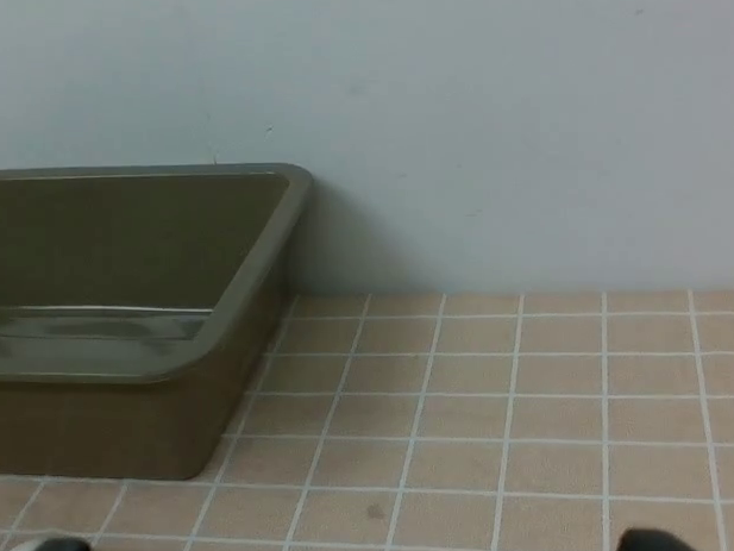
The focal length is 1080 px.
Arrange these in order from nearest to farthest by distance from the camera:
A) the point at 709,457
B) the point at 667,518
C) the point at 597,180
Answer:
the point at 667,518 → the point at 709,457 → the point at 597,180

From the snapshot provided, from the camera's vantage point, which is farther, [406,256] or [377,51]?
[406,256]

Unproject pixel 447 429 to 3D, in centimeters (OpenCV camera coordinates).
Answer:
(4.2, 8.1, 56.4)

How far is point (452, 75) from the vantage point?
2.034ft

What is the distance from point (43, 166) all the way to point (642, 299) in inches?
15.36

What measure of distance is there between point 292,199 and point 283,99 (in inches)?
2.65

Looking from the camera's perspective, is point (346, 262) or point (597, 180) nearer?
point (597, 180)

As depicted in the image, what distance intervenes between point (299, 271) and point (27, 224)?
0.591 ft

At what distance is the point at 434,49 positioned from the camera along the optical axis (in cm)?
61.4

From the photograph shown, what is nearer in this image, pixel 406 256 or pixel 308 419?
pixel 308 419

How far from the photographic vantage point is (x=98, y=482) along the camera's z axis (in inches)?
22.03

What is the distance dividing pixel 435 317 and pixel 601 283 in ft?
0.339

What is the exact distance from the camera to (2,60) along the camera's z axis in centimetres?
66.9

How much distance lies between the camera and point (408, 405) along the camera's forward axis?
58.6 centimetres

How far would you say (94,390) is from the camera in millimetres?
505

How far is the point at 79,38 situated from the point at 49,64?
0.029 metres

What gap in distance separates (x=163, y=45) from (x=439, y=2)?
0.167m

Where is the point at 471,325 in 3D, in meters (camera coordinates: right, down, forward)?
(0.063, 0.030, 0.651)

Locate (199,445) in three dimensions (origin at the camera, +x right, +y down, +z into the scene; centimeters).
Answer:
(-8.5, 8.7, 54.3)

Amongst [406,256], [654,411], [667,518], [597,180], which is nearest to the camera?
[667,518]

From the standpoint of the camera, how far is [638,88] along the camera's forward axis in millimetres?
604

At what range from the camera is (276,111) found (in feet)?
2.139

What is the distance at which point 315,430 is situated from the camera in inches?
22.67
